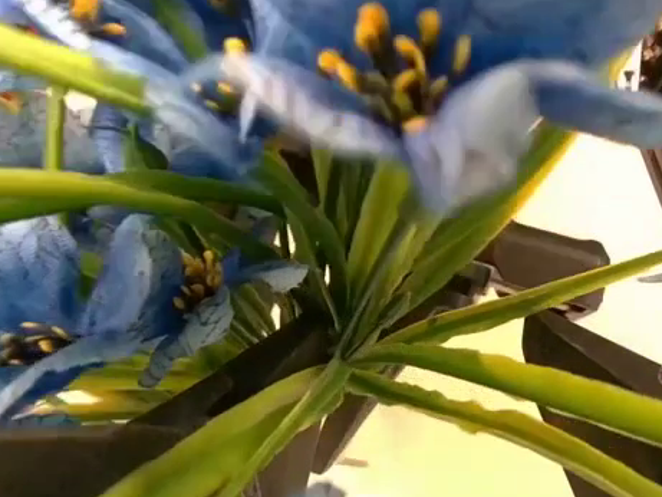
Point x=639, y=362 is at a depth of 7.1 centimetres.
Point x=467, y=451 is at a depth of 30.3 centimetres.
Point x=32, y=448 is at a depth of 3.8 centimetres.
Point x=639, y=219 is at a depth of 35.1 centimetres.
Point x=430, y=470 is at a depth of 30.2 centimetres.
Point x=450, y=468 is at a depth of 30.0 centimetres.
